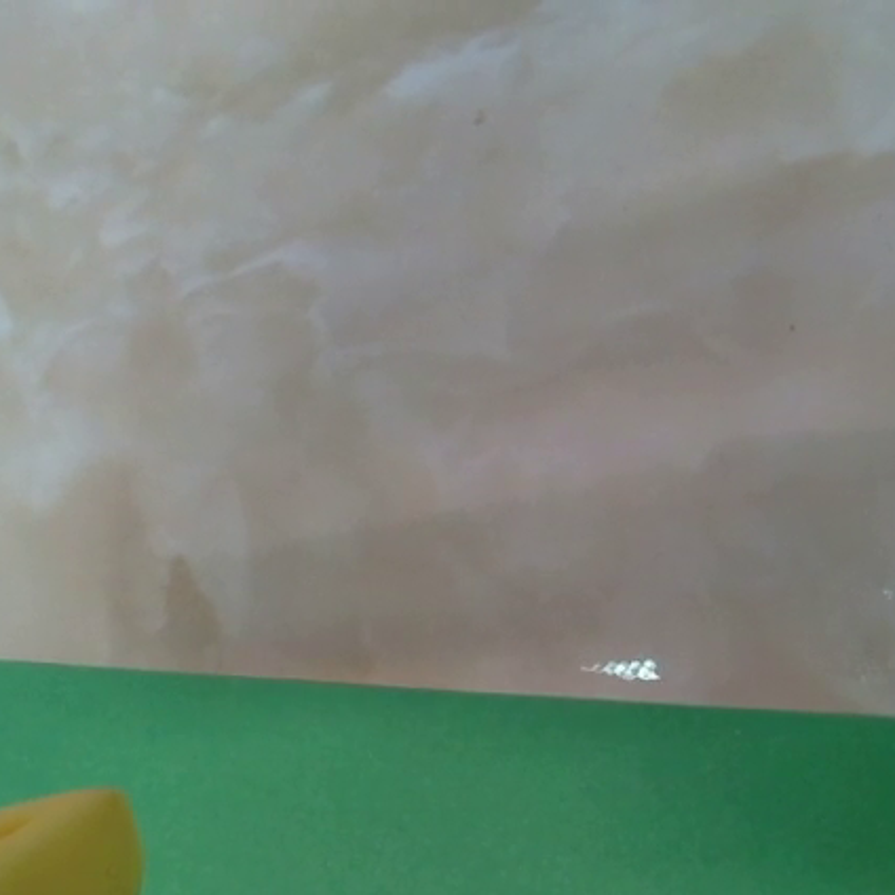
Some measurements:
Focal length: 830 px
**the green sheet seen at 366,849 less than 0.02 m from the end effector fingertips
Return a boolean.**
False

